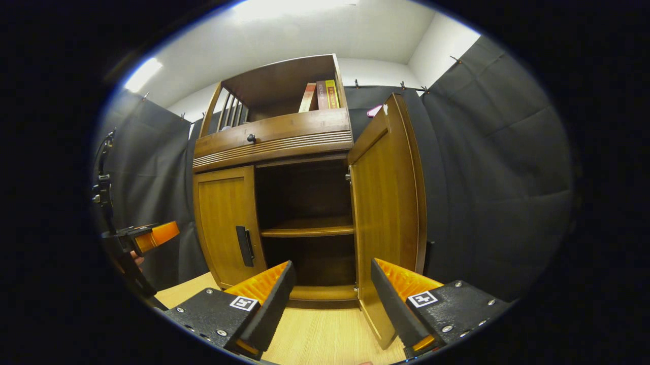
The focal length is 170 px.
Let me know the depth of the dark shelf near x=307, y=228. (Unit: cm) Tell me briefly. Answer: Maybe 49.8 cm.
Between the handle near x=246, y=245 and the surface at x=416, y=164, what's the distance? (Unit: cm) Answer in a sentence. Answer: The distance is about 46.9 cm.
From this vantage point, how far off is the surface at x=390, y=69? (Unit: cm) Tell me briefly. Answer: Roughly 107.0 cm from the viewpoint.
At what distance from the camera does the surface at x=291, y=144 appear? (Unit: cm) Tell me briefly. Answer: 43.6 cm or so.
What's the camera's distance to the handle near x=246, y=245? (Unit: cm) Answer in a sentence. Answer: The camera is 40.2 cm from the handle near x=246, y=245.
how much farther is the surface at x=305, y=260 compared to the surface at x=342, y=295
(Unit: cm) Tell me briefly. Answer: Approximately 31.9 cm.
